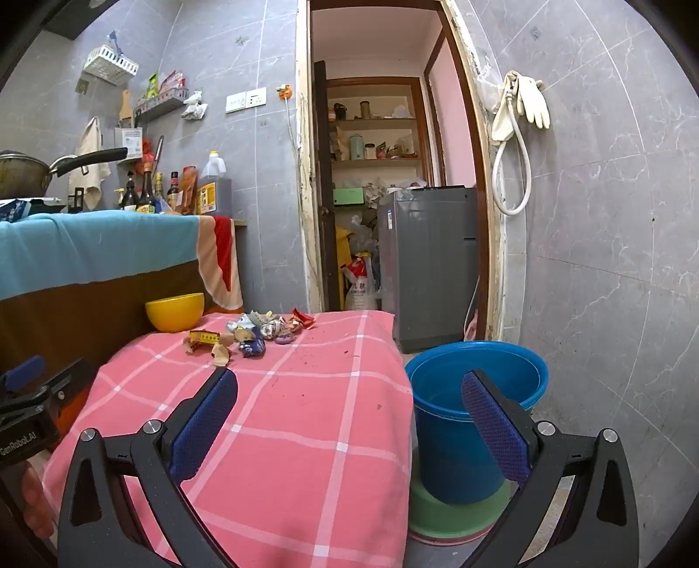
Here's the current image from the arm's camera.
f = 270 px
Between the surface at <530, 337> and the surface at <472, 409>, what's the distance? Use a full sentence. Between the surface at <530, 337> and the surface at <472, 409>, the distance is 97.2 centimetres.
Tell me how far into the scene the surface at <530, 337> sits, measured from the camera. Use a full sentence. The surface at <530, 337> appears at a camera distance of 81.9 centimetres.
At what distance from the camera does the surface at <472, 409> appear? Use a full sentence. The camera sees the surface at <472, 409> at a depth of 9.1 centimetres.
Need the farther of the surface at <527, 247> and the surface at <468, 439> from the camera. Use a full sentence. Of the pair the surface at <527, 247> and the surface at <468, 439>, the one farther out is the surface at <527, 247>.
